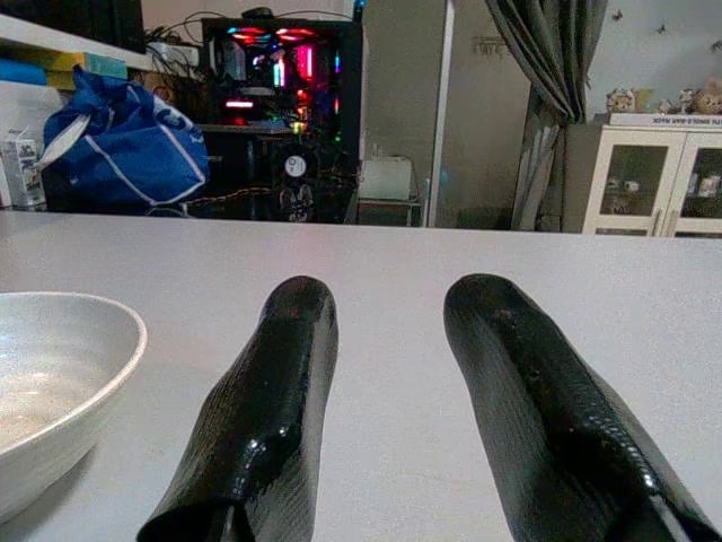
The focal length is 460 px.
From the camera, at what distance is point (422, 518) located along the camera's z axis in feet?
0.65

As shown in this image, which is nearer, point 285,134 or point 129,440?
point 129,440

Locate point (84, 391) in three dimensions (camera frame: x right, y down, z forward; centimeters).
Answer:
(-14.6, 6.7, 24.3)

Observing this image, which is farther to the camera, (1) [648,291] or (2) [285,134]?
(2) [285,134]

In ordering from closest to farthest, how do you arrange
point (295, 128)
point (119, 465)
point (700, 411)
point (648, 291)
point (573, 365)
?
1. point (573, 365)
2. point (119, 465)
3. point (700, 411)
4. point (648, 291)
5. point (295, 128)

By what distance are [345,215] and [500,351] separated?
85.2 centimetres

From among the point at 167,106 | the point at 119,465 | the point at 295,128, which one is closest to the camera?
the point at 119,465

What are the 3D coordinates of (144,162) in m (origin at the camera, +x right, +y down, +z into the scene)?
(-0.399, -0.191, 0.852)

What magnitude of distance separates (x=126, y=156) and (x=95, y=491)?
77.4 centimetres

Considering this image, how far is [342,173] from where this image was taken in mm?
1181

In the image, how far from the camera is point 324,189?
108.0 centimetres

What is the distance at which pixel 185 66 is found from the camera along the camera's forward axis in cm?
137.0

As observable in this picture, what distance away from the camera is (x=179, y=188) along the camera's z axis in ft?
2.84

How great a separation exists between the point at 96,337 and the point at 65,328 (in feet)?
0.08

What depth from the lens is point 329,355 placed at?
0.316 feet

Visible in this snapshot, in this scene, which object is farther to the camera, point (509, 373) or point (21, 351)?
point (21, 351)

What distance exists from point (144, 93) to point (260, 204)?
1.018ft

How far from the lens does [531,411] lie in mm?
65

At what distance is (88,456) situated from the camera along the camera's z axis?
0.23 m

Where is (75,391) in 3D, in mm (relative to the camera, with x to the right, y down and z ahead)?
(-153, 68, 246)

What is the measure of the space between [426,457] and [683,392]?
191mm

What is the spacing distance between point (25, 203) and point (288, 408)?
978mm

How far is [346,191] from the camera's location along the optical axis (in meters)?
1.12
